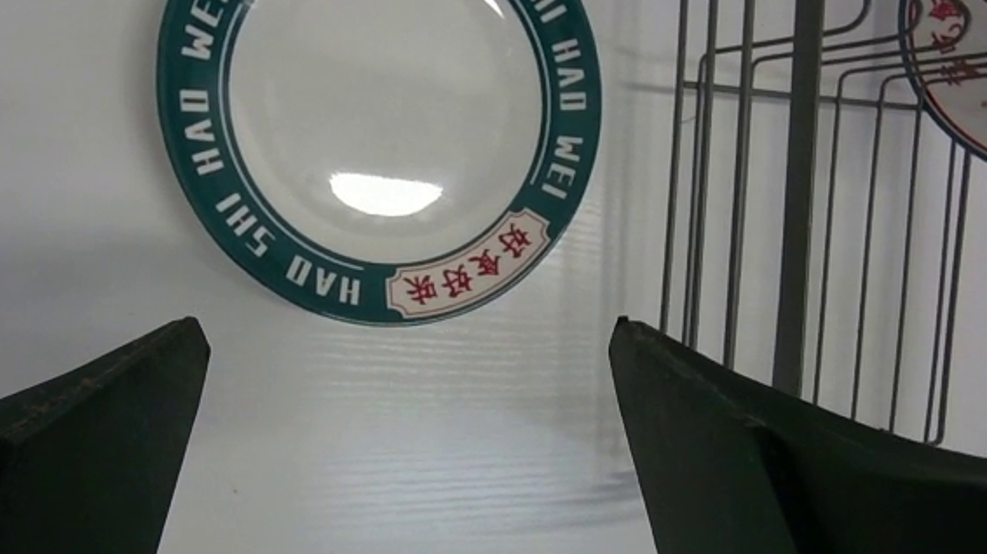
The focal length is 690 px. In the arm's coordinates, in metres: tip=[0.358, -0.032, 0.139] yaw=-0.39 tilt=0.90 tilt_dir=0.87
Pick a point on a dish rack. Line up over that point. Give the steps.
Dish rack: at (811, 129)
Spot straight below the gripper: (304, 289)
Gap right in the image ≈ 0.143 m
Gap up in the image ≈ 0.054 m
Image right, in the arm's axes = (cos(yaw), sin(yaw)) = (cos(-0.39), sin(-0.39)) = (0.925, -0.380)
Image up, in the arm's axes = (-sin(yaw), cos(yaw)) = (0.380, 0.925)
Move = gap right × image right + gap up × image up = 0.143 × (0.925, -0.380) + 0.054 × (0.380, 0.925) = (0.153, -0.004) m
Target = tip + move = (0.358, -0.032) + (0.153, -0.004) = (0.511, -0.036) m
Length of the move = √(0.153² + (-0.004)²) = 0.153 m
Lined up to begin with (within 0.02 m)? 0.153 ≥ 0.02, so no
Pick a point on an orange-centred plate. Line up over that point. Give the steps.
Orange-centred plate: at (949, 23)
Spot straight below the gripper: (304, 289)
Gap right in the image ≈ 0.318 m
Gap up in the image ≈ 0.123 m
Image right, in the arm's axes = (cos(yaw), sin(yaw)) = (cos(-0.39), sin(-0.39)) = (0.925, -0.380)
Image up, in the arm's axes = (-sin(yaw), cos(yaw)) = (0.380, 0.925)
Move = gap right × image right + gap up × image up = 0.318 × (0.925, -0.380) + 0.123 × (0.380, 0.925) = (0.341, -0.007) m
Target = tip + move = (0.358, -0.032) + (0.341, -0.007) = (0.699, -0.039) m
Length of the move = √(0.341² + (-0.007)²) = 0.341 m
Lined up to begin with (within 0.02 m)? 0.341 ≥ 0.02, so no
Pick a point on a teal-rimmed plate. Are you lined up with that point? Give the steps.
Teal-rimmed plate: at (381, 84)
Spot straight below the gripper: (304, 289)
Gap right in the image ≈ 0.034 m
Gap up in the image ≈ 0.081 m
Image right, in the arm's axes = (cos(yaw), sin(yaw)) = (cos(-0.39), sin(-0.39)) = (0.925, -0.380)
Image up, in the arm's axes = (-sin(yaw), cos(yaw)) = (0.380, 0.925)
Move = gap right × image right + gap up × image up = 0.034 × (0.925, -0.380) + 0.081 × (0.380, 0.925) = (0.062, 0.062) m
Target = tip + move = (0.358, -0.032) + (0.062, 0.062) = (0.420, 0.030) m
Length of the move = √(0.062² + 0.062²) = 0.088 m
Lined up (within 0.02 m)? 0.088 ≥ 0.02, so no
